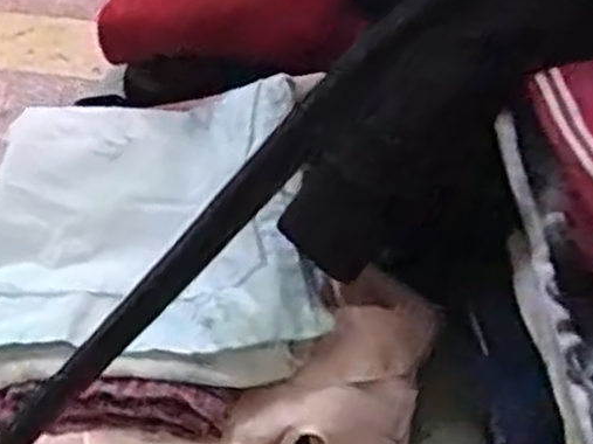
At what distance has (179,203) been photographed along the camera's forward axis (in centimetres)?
69.3

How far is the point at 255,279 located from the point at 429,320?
12.3 centimetres

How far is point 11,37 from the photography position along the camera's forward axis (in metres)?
1.931

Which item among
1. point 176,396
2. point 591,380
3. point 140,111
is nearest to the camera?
point 591,380

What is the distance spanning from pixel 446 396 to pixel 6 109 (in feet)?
4.505

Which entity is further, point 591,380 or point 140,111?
point 140,111

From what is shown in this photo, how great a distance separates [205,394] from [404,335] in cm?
14.0

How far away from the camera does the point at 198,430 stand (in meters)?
0.558

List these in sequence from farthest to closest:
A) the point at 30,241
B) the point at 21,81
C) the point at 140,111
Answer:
the point at 21,81, the point at 140,111, the point at 30,241

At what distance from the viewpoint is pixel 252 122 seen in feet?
2.302

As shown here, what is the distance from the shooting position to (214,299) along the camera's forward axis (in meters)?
0.589

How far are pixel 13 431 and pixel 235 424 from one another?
14.3 centimetres

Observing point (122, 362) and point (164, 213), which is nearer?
point (122, 362)

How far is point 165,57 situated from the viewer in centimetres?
82.3

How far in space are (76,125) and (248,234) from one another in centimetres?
23.3

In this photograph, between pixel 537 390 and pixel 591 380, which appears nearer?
pixel 591 380

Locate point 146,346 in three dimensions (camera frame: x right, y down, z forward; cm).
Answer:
(-9.6, 8.0, 56.8)

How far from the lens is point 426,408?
588 millimetres

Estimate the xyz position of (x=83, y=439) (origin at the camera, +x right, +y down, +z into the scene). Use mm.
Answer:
(-135, 138, 559)

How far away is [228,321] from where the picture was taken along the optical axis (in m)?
0.565

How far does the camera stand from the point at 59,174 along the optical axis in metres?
0.699

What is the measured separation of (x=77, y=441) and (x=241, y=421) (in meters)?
0.105

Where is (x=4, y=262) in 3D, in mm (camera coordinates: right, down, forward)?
(-216, 30, 649)
